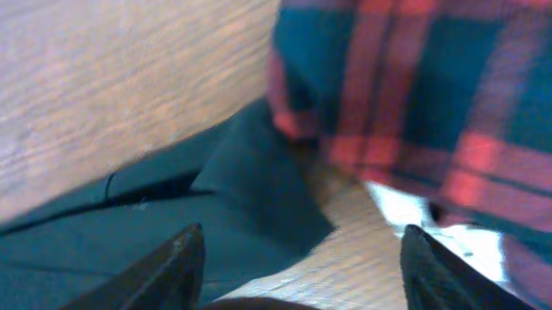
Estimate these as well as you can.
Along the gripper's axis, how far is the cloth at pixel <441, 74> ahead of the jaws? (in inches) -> about 1.7 in
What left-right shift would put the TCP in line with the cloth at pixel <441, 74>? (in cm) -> right by 5.1 cm
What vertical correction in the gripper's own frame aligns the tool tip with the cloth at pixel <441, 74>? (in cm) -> up by 4.4 cm
